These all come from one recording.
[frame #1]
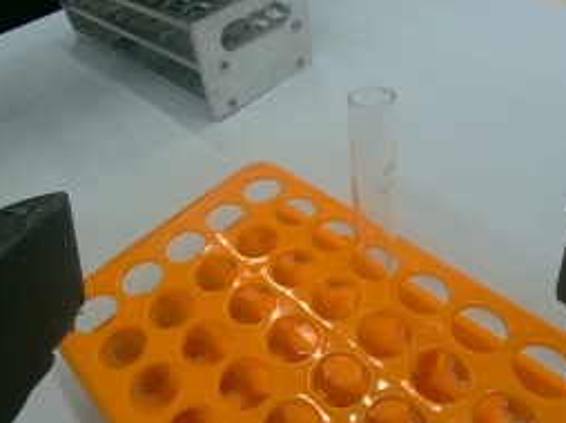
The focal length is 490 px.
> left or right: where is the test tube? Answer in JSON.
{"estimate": "right"}
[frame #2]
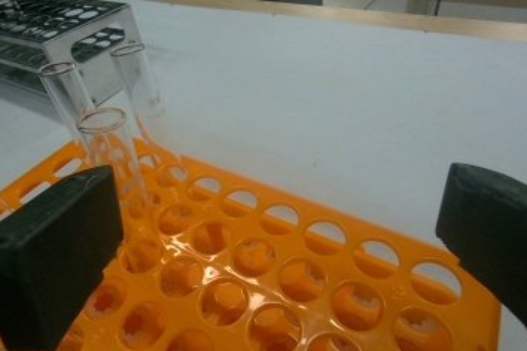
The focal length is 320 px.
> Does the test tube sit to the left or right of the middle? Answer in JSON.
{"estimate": "left"}
